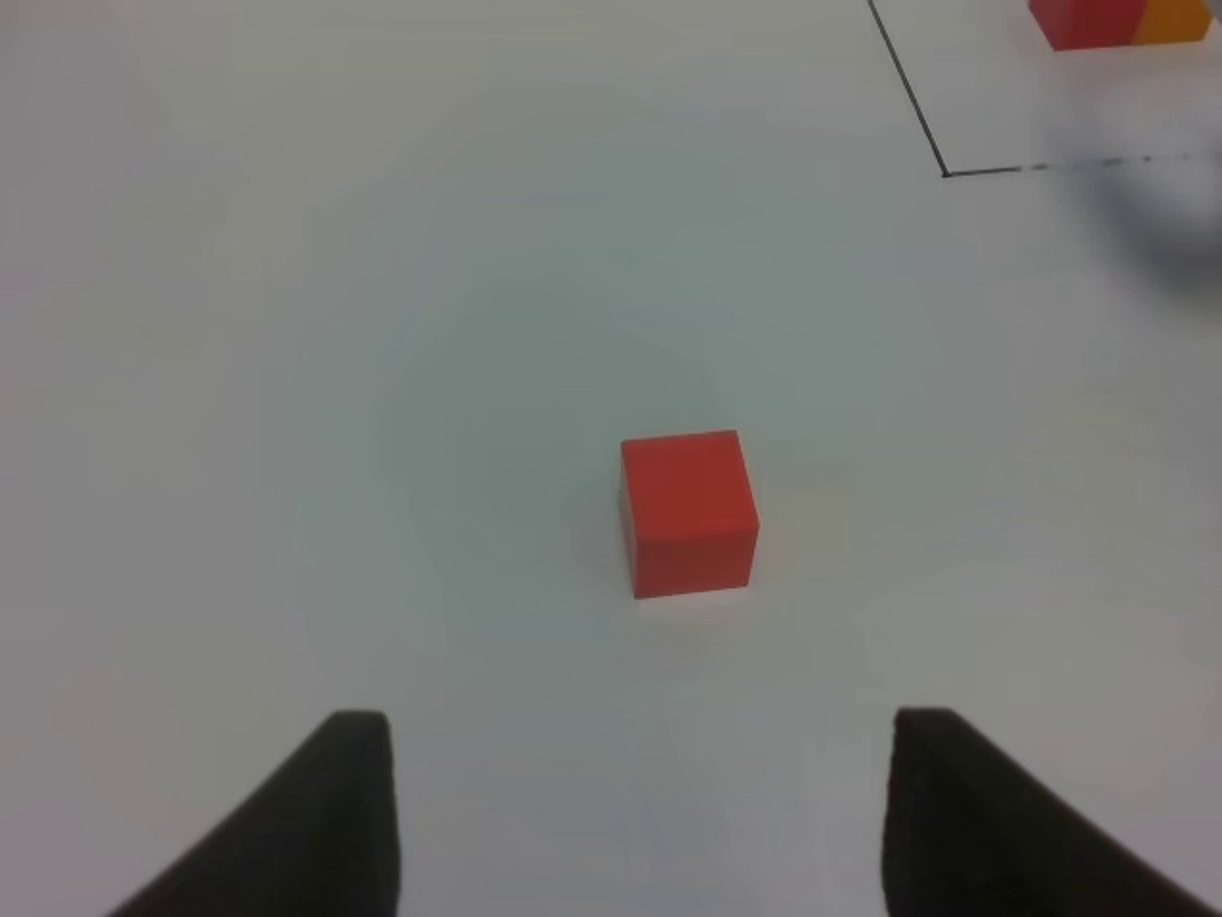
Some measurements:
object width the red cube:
4.0 cm
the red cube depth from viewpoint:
35.2 cm
